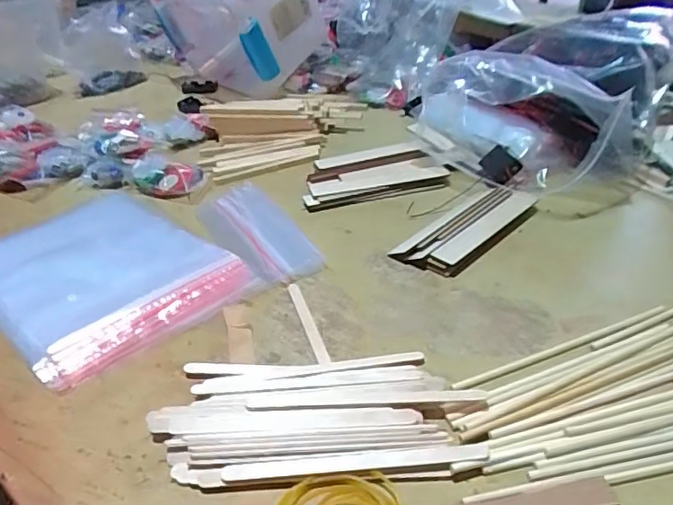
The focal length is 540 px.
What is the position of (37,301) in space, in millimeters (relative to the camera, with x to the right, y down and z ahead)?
(-261, 43, 476)

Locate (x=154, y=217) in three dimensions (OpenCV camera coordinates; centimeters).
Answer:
(-19.6, -3.7, 58.8)

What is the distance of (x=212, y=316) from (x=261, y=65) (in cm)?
54.3

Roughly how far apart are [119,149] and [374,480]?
52.9 centimetres

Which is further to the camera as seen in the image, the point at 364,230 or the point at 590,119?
the point at 590,119

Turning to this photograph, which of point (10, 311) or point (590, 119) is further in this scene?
point (590, 119)

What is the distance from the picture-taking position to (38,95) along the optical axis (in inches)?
36.24

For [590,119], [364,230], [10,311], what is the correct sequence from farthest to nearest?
[590,119], [364,230], [10,311]

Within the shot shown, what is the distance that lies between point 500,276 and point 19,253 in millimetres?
470

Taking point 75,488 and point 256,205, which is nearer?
point 75,488

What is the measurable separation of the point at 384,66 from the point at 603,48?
0.374m

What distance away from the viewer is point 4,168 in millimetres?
671

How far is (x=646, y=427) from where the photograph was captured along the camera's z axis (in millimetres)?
346

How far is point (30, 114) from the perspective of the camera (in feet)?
2.658

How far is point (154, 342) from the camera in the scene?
1.404 ft

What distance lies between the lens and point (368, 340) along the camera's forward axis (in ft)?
1.407

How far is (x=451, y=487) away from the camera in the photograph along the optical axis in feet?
1.045

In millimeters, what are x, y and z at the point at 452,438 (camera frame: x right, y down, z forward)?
(71, 114, 334)

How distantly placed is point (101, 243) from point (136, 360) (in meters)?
0.188

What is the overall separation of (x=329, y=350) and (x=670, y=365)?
24.7 cm

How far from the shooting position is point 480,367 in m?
0.395

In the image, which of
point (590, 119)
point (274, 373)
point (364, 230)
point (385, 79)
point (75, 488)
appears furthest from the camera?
point (385, 79)

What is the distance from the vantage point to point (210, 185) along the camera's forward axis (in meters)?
0.653
